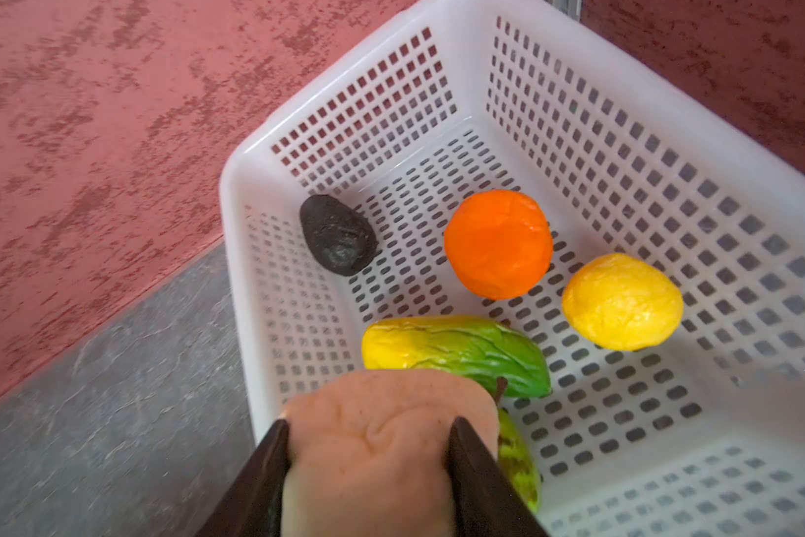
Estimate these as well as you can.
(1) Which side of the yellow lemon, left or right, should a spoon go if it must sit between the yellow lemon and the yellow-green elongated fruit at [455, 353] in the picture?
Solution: Left.
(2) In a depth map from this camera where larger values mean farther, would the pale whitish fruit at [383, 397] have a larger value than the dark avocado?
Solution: No.
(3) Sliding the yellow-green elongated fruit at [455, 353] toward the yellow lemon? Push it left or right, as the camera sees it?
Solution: Right.
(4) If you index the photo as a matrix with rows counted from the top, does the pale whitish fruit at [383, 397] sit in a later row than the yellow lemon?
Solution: Yes.
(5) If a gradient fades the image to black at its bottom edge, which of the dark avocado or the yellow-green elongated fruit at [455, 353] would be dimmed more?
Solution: The yellow-green elongated fruit.
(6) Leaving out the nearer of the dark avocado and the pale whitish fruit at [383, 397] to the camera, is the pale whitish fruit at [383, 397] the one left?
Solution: No.
